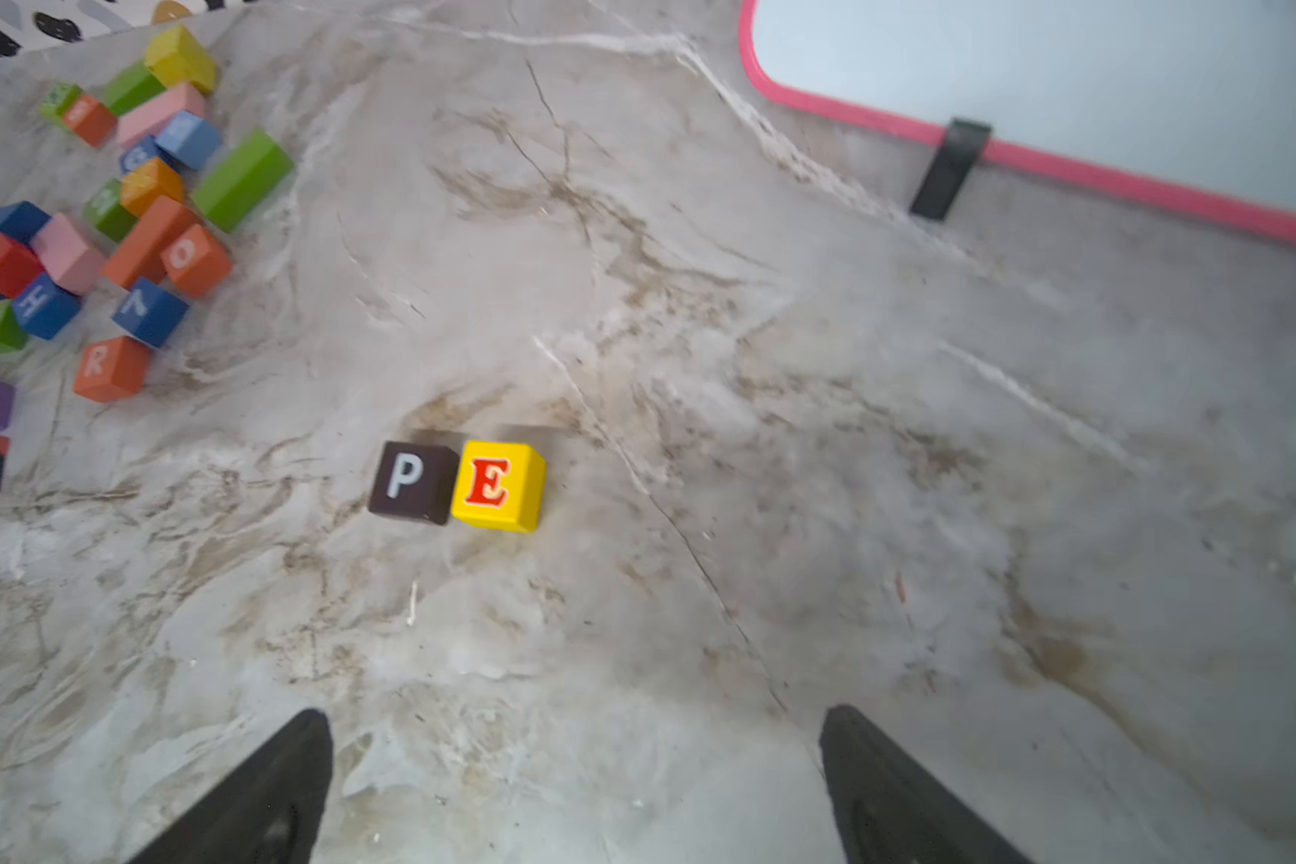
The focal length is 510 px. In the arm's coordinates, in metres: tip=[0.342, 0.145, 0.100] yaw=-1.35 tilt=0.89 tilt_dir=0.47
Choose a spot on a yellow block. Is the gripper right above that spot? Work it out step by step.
Yellow block: pixel (500, 471)
Going straight down, the gripper lands at: (651, 707)
Gap right in the picture ≈ -0.051 m
Gap up in the picture ≈ 0.075 m
Picture right, in the arm's axes = (cos(yaw), sin(yaw)) = (cos(-1.35), sin(-1.35)) = (0.219, -0.976)
Picture up, in the arm's axes = (-sin(yaw), cos(yaw)) = (0.976, 0.219)
Move = gap right × picture right + gap up × picture up = -0.051 × (0.219, -0.976) + 0.075 × (0.976, 0.219) = (0.062, 0.066) m
Target = tip + move = (0.342, 0.145) + (0.062, 0.066) = (0.404, 0.211) m
Length of the move = √(0.062² + 0.066²) = 0.091 m
Lined up (within 0.02 m)? 0.091 ≥ 0.02, so no
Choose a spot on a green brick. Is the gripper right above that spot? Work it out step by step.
Green brick: pixel (255, 164)
Going straight down, the gripper lands at: (651, 707)
Gap right in the picture ≈ -0.224 m
Gap up in the picture ≈ 0.272 m
Picture right, in the arm's axes = (cos(yaw), sin(yaw)) = (cos(-1.35), sin(-1.35)) = (0.219, -0.976)
Picture up, in the arm's axes = (-sin(yaw), cos(yaw)) = (0.976, 0.219)
Move = gap right × picture right + gap up × picture up = -0.224 × (0.219, -0.976) + 0.272 × (0.976, 0.219) = (0.216, 0.278) m
Target = tip + move = (0.342, 0.145) + (0.216, 0.278) = (0.558, 0.423) m
Length of the move = √(0.216² + 0.278²) = 0.352 m
Lined up (within 0.02 m)? 0.352 ≥ 0.02, so no
